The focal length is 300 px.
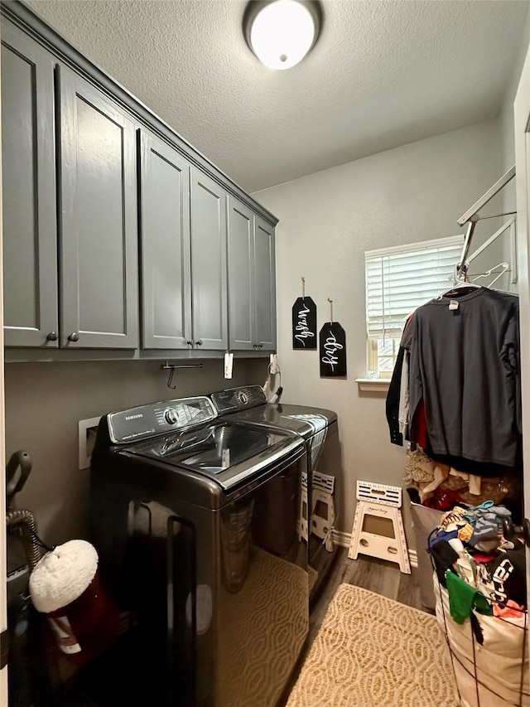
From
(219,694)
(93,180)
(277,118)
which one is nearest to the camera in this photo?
(219,694)

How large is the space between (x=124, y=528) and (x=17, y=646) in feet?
1.39

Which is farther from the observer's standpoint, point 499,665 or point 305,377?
point 305,377

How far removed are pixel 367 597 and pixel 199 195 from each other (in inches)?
98.6

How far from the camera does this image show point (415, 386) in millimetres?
1637

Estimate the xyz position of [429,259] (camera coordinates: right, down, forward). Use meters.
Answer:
(1.10, -0.63, 2.02)

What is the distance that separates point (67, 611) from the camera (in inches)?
40.3

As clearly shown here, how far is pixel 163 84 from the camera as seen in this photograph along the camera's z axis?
5.08ft

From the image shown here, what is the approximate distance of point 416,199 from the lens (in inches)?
80.9

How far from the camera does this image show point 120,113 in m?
1.26

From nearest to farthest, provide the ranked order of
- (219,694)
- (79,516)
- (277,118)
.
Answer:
1. (219,694)
2. (79,516)
3. (277,118)

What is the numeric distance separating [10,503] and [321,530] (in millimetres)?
1592

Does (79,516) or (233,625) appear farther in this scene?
(79,516)

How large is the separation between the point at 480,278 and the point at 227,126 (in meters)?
1.82

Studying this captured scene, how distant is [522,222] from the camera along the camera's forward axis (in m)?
0.79

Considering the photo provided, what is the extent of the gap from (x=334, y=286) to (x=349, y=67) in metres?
1.24

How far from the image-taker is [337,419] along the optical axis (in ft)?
7.40

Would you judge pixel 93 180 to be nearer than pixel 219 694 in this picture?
No

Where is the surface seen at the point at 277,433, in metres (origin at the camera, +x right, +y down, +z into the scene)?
(0.07, 0.42, 1.59)

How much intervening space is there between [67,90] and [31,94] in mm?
143

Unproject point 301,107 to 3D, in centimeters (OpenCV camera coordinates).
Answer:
(20, -139, 171)

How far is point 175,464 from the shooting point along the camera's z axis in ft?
3.59

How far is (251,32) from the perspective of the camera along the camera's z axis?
4.20 feet
